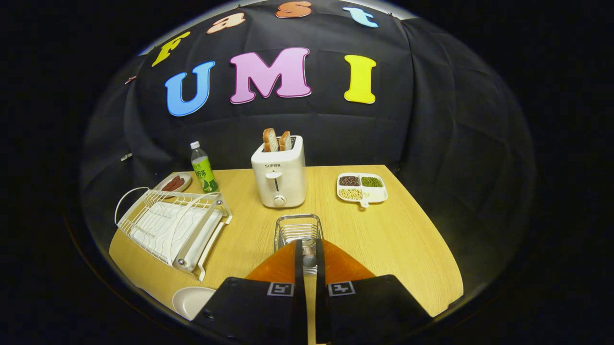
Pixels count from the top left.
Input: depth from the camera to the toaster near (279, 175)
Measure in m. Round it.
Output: That's 0.34 metres.
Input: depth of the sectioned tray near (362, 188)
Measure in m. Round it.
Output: That's 0.45 metres.
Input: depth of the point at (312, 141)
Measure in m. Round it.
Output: That's 0.69 metres.
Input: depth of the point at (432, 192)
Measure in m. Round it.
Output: That's 0.63 metres.
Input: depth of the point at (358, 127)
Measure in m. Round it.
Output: That's 0.68 metres.
